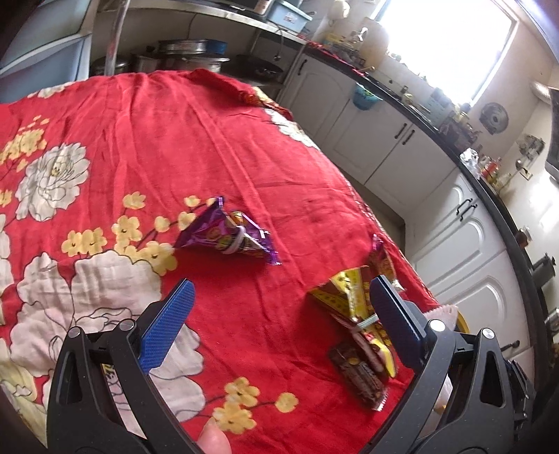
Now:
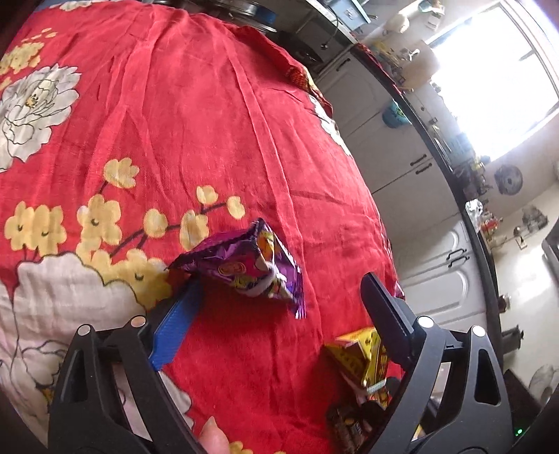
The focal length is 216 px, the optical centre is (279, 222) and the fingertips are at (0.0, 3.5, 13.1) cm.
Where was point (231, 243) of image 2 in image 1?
[209, 217]
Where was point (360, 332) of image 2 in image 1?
[335, 275]
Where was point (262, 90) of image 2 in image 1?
[221, 119]
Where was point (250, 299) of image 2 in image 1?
[233, 256]
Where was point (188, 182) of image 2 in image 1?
[178, 196]
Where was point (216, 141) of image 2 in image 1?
[192, 168]
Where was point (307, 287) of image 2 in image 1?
[280, 248]
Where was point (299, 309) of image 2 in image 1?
[273, 259]
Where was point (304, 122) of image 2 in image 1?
[261, 133]
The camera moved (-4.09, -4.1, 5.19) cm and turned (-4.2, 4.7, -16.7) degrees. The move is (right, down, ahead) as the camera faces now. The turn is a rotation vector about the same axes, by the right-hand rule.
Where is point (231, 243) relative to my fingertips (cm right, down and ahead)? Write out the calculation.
Same point in image 1: (209, 217)
Lens distortion: small
Corrected for the turn = (209, 217) rotated by (4.2, -4.7, 16.7) degrees = (195, 178)
Parallax in y = 178 - 243 = -65 px
Pixels from centre = 178 - 222 = -44 px
Depth = (focal length · move down - pixels from centre · move ahead) / parallax = (216 · (-4.1) - (-44) · 5.19) / (-65) = (-885.6 - (-228.36)) / (-65) = -657.24 / (-65) = 10.1 cm
Right of the camera = (x - centre x) · depth / focal length = (231 - 279) · 10.1 / 216 = -2.2 cm
Down from the camera = (y - centre y) · depth / focal length = (243 - 222) · 10.1 / 216 = 1.0 cm
Offset = (right, down, depth) - fingertips = (-2.2, 1.0, 10.1) - (0.0, 3.5, 13.1) = (-2.2, -2.5, -3.0) cm
If I closed now, would that point be between the fingertips? no
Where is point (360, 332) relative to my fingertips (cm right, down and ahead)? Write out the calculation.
Same point in image 1: (335, 275)
Lens distortion: too large to triangulate
Depth by eye ≈ 15.5 cm
Right of the camera ≈ 6.8 cm
Down from the camera ≈ 9.3 cm
Offset = (right, down, depth) - fingertips = (6.8, 9.3, 15.5) - (0.0, 3.5, 13.1) = (6.8, 5.8, 2.4) cm
If I closed now, would that point be between the fingertips? no
